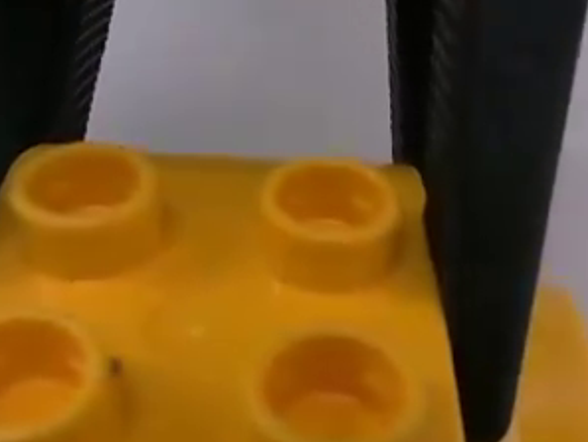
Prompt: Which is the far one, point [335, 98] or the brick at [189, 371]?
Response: Point [335, 98] is deeper.

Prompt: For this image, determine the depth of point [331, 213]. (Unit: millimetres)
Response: I'd estimate 56 millimetres.

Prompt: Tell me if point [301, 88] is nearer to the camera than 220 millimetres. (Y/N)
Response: Y

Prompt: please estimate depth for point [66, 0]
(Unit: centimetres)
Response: It's about 8.3 centimetres away.

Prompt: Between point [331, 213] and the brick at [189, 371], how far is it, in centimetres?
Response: That's roughly 1.7 centimetres.

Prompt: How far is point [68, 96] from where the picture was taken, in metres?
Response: It's roughly 0.084 metres from the lens.

